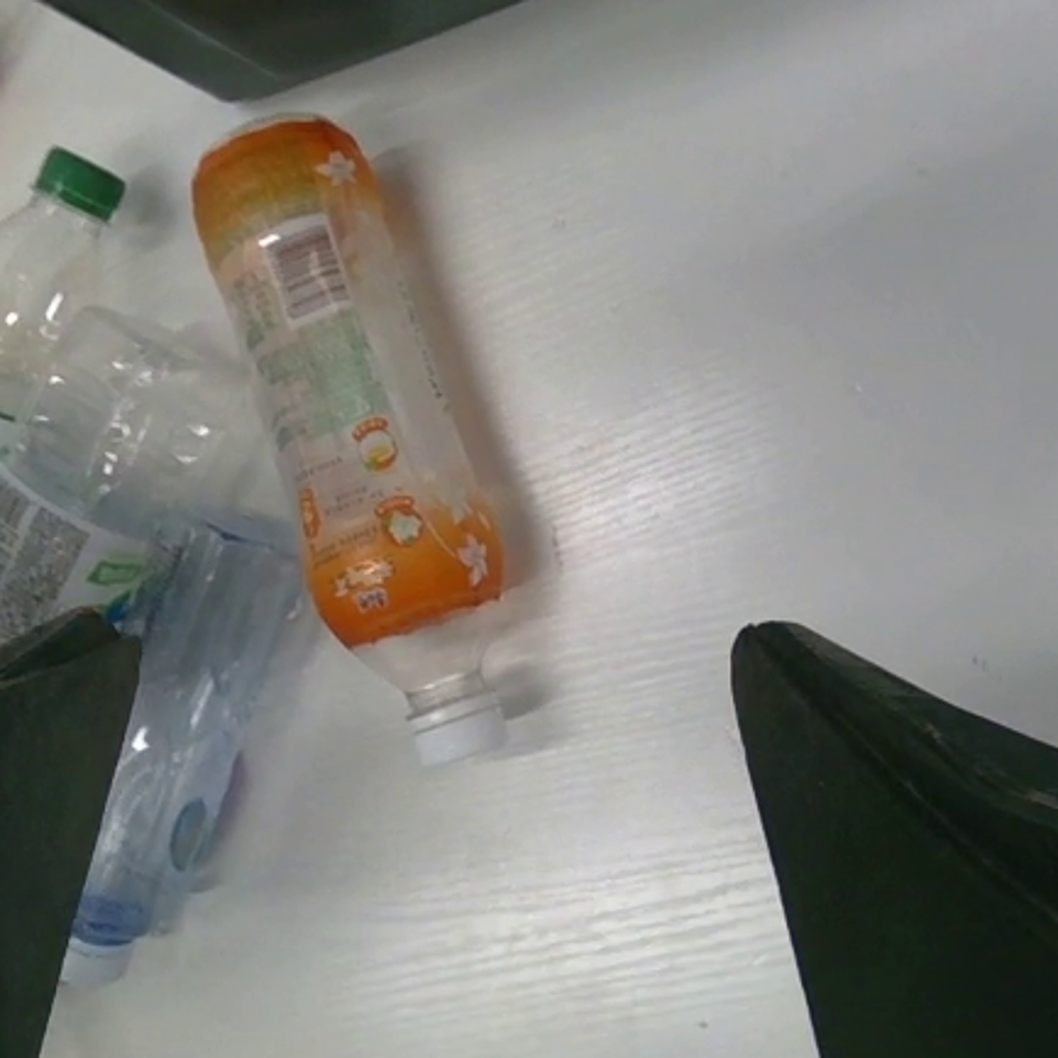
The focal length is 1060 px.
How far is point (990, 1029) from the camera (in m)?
0.079
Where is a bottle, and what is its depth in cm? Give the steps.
Location: (392, 509)
Opposite edges: (259, 126), (469, 754)
Span in pixels = sqrt((469 - 259)**2 + (754 - 126)**2) = 662 px
Real span ~ 21.8 cm
Distance = focal length * real span / span in pixels = 1060 * 21.8 / 662 = 34.9 cm
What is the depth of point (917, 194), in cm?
33.3
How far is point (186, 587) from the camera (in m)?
0.379
